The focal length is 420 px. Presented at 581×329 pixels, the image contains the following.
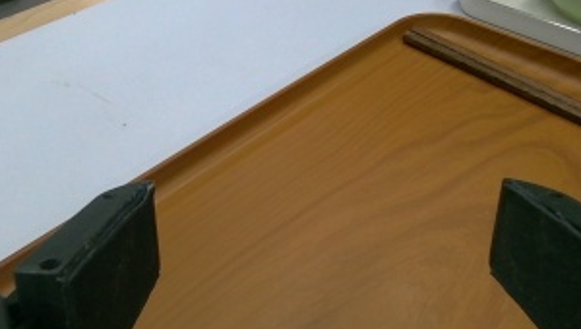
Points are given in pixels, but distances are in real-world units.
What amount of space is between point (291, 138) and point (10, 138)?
0.562ft

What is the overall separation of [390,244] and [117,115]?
0.183 meters

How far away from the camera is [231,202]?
0.205 meters

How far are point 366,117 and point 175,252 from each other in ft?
0.426

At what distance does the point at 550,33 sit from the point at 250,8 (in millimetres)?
219

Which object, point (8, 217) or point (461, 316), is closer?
point (461, 316)

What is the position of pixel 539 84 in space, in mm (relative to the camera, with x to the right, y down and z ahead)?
(145, -47, 248)

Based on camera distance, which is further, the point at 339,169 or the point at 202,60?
the point at 202,60

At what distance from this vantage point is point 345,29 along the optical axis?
0.316m

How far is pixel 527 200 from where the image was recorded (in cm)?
8.5

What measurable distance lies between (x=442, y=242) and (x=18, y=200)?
21.2 centimetres

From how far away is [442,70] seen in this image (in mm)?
270

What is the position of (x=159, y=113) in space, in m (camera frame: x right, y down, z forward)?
(-0.081, -0.032, 0.259)

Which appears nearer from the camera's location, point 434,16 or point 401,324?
point 401,324

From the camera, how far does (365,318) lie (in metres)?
0.162

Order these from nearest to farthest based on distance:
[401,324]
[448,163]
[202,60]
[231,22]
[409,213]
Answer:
[401,324], [409,213], [448,163], [202,60], [231,22]

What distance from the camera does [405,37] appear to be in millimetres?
292

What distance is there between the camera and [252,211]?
7.89 inches

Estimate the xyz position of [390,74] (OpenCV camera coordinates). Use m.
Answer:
(0.063, -0.057, 0.271)

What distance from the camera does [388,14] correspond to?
32.9 cm

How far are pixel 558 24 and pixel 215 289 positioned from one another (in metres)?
0.296

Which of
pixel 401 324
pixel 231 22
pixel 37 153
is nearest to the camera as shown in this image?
pixel 401 324

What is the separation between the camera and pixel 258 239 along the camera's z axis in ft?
0.623
